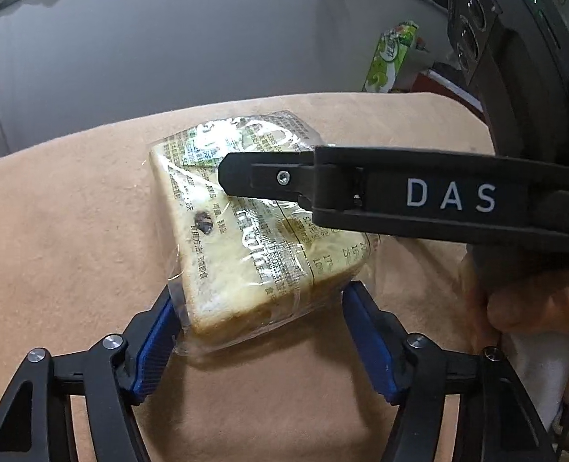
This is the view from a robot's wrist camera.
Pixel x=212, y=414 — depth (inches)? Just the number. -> 3.7
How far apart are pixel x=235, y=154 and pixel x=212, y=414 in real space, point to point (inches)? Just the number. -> 4.1
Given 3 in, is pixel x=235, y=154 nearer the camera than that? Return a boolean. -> False
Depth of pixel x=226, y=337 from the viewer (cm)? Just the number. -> 9.7
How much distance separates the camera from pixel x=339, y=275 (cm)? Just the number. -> 11.1
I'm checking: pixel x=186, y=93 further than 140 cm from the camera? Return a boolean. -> False
